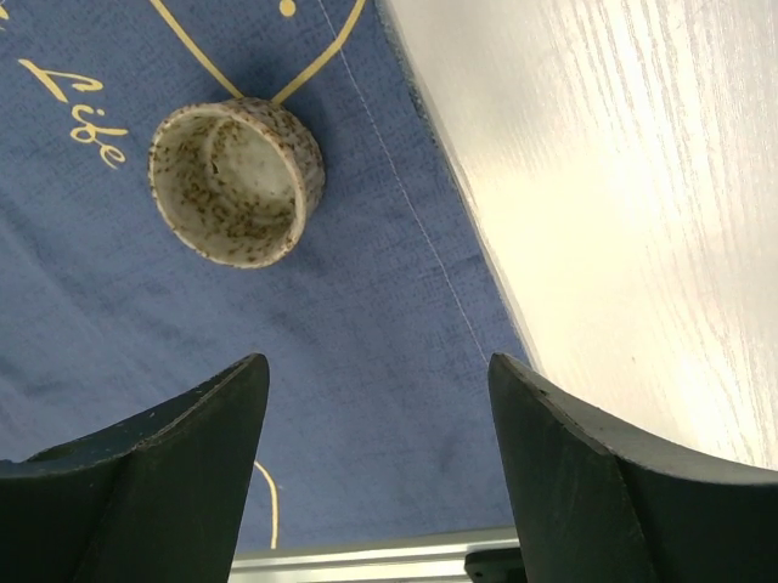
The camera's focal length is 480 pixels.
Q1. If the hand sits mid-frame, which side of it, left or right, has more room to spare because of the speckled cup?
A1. Right.

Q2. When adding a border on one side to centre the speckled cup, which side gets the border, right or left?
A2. Left.

